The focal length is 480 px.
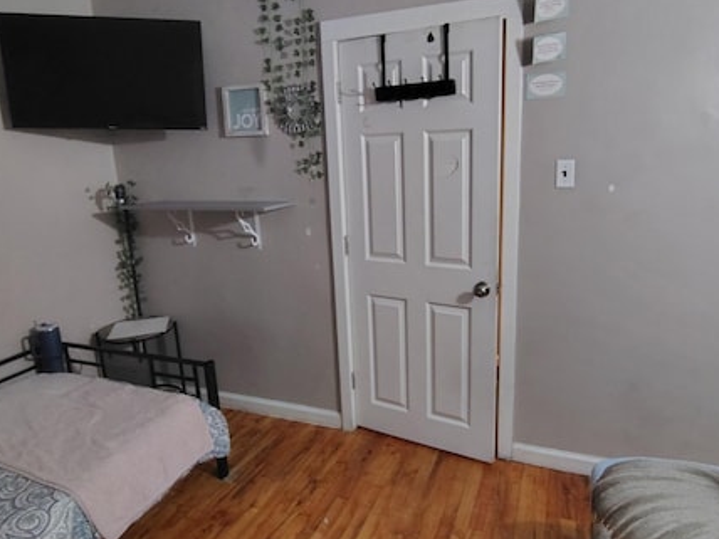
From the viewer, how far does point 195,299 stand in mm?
2919

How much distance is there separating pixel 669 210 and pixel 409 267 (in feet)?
3.67

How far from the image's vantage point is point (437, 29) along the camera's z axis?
80.0 inches

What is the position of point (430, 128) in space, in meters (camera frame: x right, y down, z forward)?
(0.32, -0.64, 2.14)

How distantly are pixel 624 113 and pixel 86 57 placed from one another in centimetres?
247

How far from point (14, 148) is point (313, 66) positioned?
1.57 m

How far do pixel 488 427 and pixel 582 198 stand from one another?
1.16 m

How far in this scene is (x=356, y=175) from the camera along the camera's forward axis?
2.36 metres

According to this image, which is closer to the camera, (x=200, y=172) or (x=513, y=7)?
(x=513, y=7)

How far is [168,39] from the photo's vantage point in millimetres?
2390

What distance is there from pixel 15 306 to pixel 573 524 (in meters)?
2.81

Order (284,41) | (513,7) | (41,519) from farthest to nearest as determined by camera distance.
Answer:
1. (284,41)
2. (513,7)
3. (41,519)

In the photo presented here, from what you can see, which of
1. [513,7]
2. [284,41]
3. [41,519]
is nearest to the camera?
[41,519]

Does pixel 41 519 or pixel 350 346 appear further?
pixel 350 346

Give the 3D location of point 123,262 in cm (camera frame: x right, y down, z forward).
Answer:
(-147, -5, 298)

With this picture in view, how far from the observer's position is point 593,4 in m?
1.82

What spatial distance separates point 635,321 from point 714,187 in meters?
0.60

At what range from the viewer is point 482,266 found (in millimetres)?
2185

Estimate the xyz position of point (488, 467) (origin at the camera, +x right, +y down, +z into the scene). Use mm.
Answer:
(629, 965, 2334)

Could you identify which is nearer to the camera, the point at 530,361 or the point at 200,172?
the point at 530,361

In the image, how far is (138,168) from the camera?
286 cm

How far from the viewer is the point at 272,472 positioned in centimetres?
236

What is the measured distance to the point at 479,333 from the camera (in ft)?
7.42
